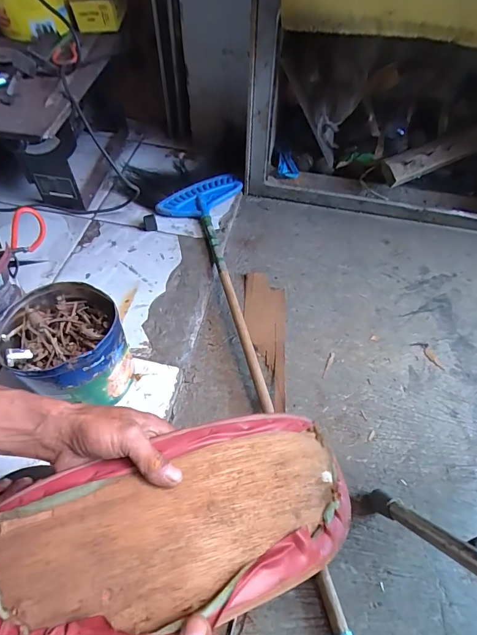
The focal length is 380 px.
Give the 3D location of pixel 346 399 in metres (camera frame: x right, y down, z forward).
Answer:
(0.177, 0.136, 0.624)

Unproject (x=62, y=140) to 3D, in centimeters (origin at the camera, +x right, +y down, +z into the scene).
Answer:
(-31.5, -31.6, 67.6)

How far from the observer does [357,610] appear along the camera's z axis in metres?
0.465

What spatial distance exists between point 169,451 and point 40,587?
0.143 meters

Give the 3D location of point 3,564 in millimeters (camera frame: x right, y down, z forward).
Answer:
(-197, 208, 306)

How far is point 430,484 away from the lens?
0.553 meters

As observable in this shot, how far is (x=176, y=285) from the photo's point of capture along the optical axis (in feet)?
2.411

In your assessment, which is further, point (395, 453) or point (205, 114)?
point (205, 114)

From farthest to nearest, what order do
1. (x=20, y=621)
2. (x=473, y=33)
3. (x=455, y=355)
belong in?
(x=455, y=355)
(x=473, y=33)
(x=20, y=621)

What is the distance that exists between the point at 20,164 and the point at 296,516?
0.827 meters

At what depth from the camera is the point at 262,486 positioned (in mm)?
362

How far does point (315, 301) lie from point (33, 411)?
537 millimetres

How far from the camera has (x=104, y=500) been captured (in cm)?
32.6

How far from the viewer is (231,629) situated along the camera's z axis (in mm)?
448

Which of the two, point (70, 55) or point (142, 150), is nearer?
point (70, 55)

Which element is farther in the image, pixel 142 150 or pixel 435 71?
pixel 142 150

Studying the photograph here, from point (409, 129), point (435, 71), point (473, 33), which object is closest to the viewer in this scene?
point (473, 33)

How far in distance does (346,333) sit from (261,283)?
0.187 metres

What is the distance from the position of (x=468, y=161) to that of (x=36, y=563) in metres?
1.037

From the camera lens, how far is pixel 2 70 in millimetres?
636

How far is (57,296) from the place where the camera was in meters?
0.555

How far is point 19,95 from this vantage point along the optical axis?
2.066 ft

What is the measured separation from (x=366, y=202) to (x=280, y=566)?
0.767 meters
